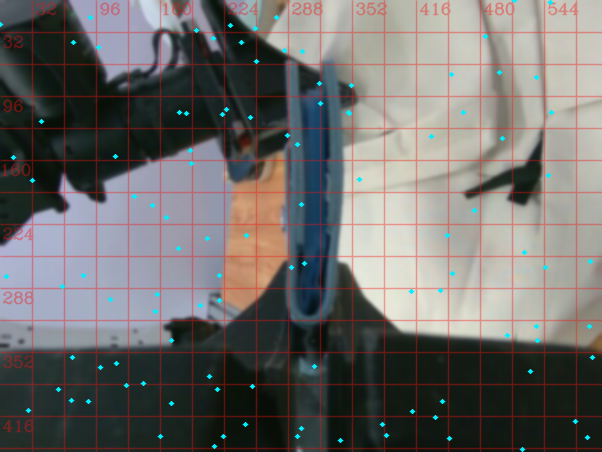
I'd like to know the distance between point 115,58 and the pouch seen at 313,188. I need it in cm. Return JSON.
{"estimate_cm": 82.3}
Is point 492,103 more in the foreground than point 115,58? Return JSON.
{"estimate": true}
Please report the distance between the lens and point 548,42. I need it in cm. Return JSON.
{"estimate_cm": 23.0}
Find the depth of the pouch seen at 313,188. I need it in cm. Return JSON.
{"estimate_cm": 10.5}
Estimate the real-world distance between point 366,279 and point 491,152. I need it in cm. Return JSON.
{"estimate_cm": 13.7}
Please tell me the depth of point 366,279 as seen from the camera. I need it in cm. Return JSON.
{"estimate_cm": 33.3}
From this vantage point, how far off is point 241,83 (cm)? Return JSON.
{"estimate_cm": 26.7}
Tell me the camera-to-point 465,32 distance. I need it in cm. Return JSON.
{"estimate_cm": 25.7}
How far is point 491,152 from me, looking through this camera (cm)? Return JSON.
{"estimate_cm": 25.1}
